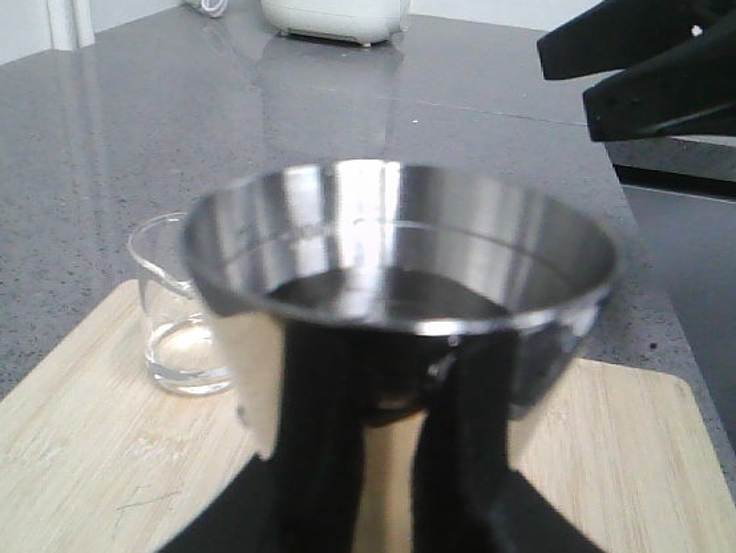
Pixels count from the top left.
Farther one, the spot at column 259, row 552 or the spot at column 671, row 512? the spot at column 671, row 512
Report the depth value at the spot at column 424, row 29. ~111.1 cm
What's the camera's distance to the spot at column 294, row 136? ~59.8 cm
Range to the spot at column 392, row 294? ~12.2 cm
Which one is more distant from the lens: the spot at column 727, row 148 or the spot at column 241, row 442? the spot at column 727, row 148
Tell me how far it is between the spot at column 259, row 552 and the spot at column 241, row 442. ~18.7 cm
